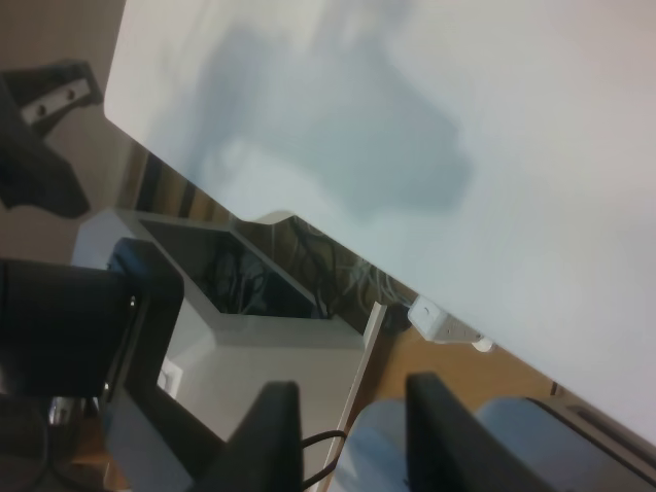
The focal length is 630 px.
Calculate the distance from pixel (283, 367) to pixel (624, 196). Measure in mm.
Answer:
It comes to 1056mm.
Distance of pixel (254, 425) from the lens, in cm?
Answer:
Somewhere near 9.7cm.
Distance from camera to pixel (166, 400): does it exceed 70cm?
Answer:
No
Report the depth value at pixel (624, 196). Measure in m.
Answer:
It's about 0.233m away.
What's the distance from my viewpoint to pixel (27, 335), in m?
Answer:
About 0.355m.
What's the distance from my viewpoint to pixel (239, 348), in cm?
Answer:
It's roughly 113.4cm from the lens.
